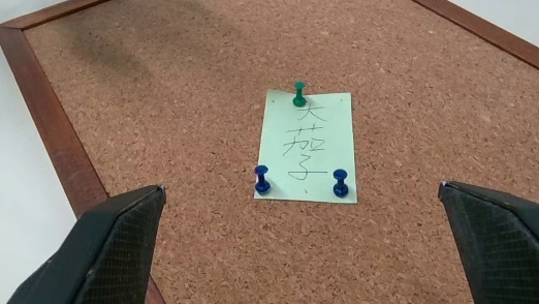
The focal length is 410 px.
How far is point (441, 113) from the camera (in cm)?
22.9
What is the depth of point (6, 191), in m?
0.214
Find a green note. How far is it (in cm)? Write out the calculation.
Pixel: (305, 149)
Endpoints: (261, 145), (354, 148)
Size in the image = √((354 − 261)² + (148 − 145)²) = 93 px
Physical size ≈ 5.0 cm
Distance from the camera = focal length × physical size / size in the image = 410 × 5.0 / 93 = 22.0 cm
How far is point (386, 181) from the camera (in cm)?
20.1
